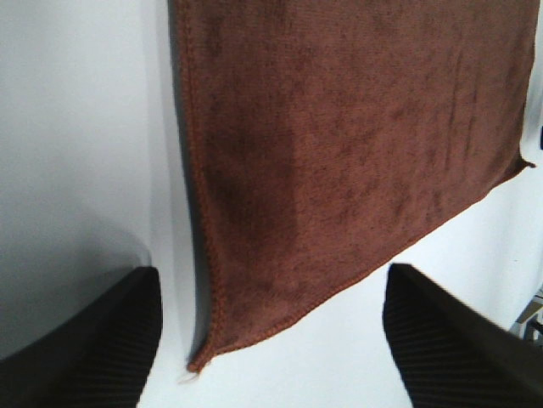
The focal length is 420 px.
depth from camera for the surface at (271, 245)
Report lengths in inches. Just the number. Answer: 6.1
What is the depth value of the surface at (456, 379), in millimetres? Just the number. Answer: 81
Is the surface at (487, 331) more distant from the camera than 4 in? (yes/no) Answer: no
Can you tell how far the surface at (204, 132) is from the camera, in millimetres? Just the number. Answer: 124
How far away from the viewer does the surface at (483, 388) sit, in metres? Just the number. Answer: 0.071
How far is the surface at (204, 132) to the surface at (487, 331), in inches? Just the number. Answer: 3.4
